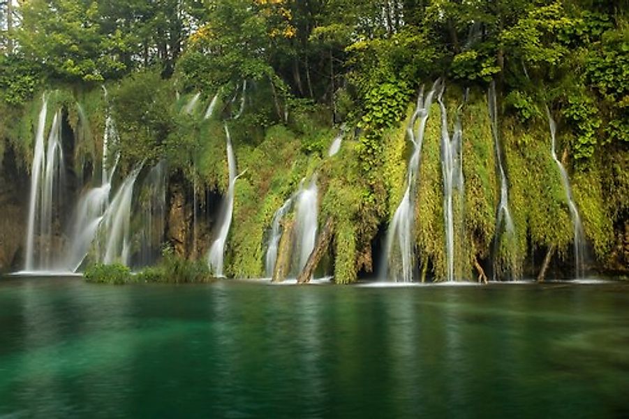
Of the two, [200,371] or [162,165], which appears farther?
[162,165]

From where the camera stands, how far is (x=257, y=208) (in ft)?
72.2

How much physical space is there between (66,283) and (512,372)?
53.6 ft

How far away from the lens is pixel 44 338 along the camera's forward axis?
10156 mm

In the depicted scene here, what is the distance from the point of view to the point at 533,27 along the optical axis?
18.8 m

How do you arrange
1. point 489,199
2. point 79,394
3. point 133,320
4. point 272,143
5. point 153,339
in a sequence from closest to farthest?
point 79,394 → point 153,339 → point 133,320 → point 489,199 → point 272,143

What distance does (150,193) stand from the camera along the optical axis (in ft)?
81.4

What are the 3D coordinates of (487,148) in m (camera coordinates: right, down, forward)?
(4.92, -1.73, 18.34)

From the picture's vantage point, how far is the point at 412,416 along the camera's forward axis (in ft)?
19.7

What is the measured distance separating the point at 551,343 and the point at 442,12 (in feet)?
48.6

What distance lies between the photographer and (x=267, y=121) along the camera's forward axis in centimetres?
2539

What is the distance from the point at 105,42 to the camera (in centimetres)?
2961

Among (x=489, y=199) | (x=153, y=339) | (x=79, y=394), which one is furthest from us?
(x=489, y=199)

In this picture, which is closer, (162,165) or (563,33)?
(563,33)

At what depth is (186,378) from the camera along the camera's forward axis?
7.48 meters

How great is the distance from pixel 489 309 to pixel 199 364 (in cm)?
613

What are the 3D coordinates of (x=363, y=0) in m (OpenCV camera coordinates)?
(1.79, -7.64, 23.61)

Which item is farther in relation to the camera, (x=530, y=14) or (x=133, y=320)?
(x=530, y=14)

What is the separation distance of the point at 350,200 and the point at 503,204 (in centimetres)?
422

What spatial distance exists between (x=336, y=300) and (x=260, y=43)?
14.4 m

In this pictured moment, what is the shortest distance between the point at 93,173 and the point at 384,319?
19.9 metres

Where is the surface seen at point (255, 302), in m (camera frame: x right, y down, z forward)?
(-1.28, 2.01, 13.94)

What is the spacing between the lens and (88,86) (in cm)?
2898
